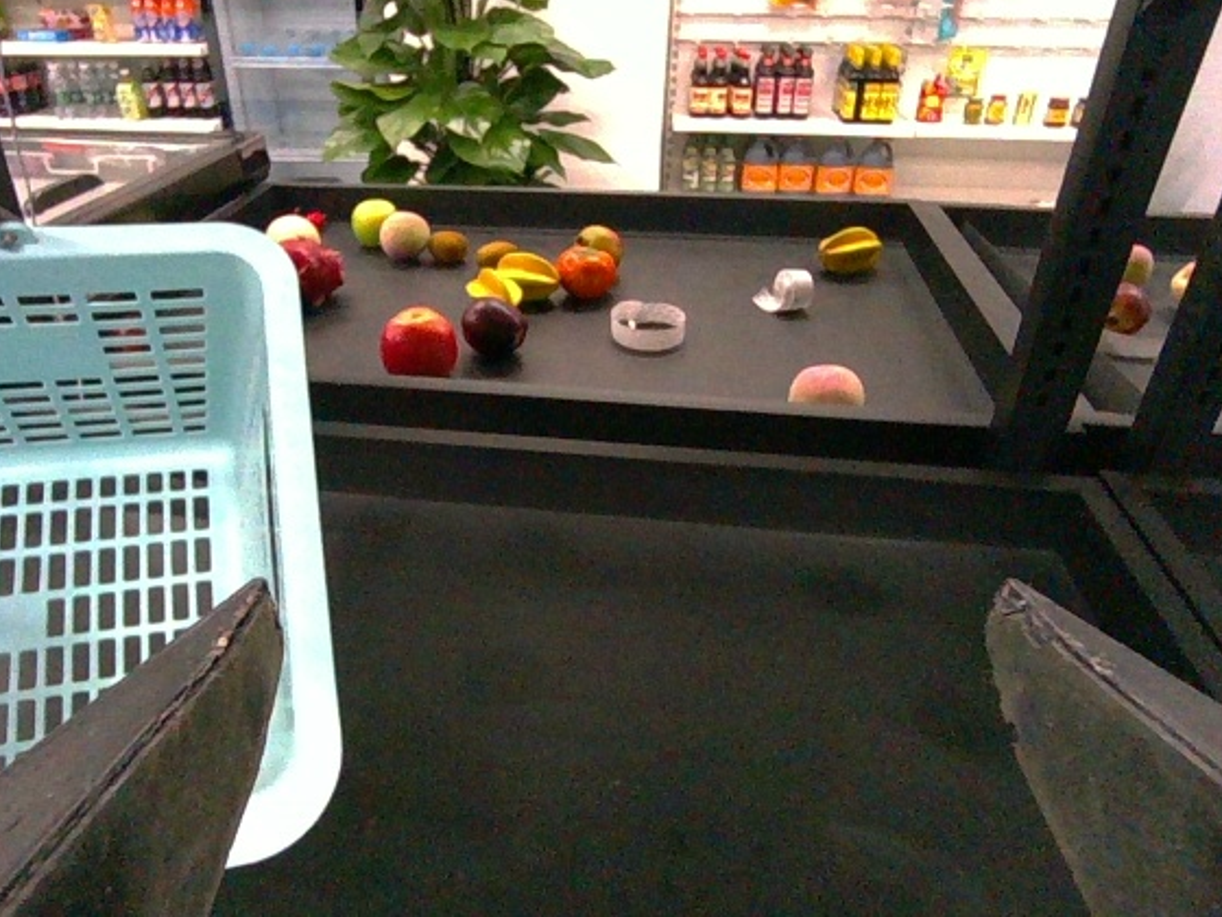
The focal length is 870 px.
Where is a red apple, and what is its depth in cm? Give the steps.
Position in the image: (417, 339)
Edge pixels: (380, 341), (459, 341)
Size in pixels = 459 - 380 = 79 px
Physical size ~ 9.6 cm
Depth = focal length * physical size / size in pixels = 870 * 9.6 / 79 = 105.7 cm
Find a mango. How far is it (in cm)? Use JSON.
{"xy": [526, 265], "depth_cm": 127.6}
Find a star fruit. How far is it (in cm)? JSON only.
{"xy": [849, 252], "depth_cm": 132.4}
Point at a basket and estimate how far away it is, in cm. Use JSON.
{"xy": [40, 522], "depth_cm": 50.0}
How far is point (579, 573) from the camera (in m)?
0.753
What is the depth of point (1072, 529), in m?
0.737
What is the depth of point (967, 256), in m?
1.233
